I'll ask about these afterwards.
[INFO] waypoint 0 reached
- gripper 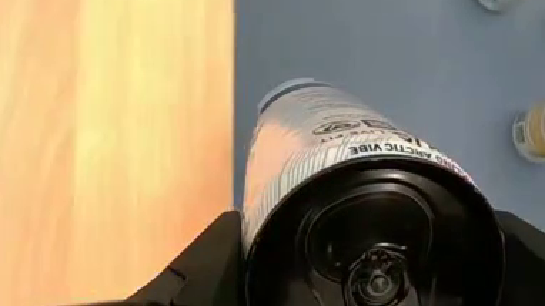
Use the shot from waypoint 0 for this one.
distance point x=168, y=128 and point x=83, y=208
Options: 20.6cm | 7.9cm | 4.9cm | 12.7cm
4.9cm
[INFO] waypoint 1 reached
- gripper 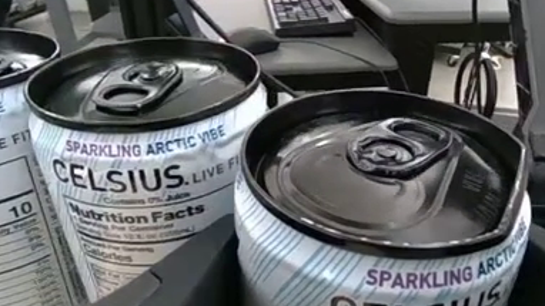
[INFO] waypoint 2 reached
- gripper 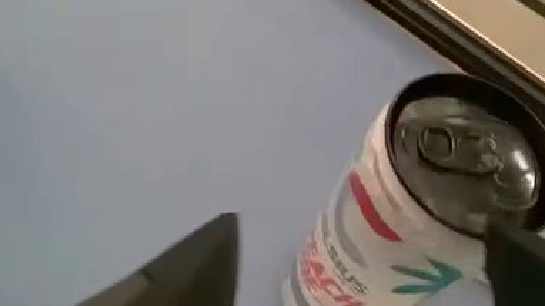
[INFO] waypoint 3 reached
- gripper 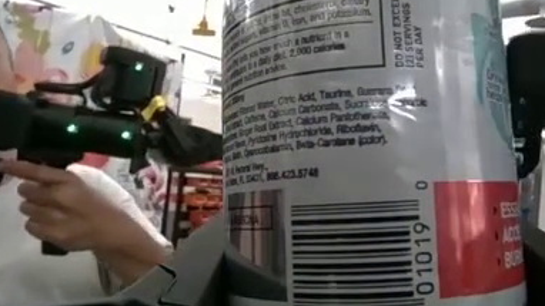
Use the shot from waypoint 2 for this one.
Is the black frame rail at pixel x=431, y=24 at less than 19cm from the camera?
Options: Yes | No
No
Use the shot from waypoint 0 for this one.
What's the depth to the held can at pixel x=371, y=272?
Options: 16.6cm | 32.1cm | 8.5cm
8.5cm
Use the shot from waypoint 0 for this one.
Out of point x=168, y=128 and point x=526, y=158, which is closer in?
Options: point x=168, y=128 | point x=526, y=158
point x=168, y=128
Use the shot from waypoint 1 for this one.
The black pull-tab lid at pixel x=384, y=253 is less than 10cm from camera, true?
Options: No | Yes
Yes
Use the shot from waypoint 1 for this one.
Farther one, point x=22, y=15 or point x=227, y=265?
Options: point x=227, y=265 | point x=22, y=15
point x=22, y=15
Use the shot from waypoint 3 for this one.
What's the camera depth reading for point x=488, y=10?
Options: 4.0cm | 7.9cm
7.9cm
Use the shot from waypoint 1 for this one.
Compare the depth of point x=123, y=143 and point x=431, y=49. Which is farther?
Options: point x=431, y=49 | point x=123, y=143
point x=431, y=49
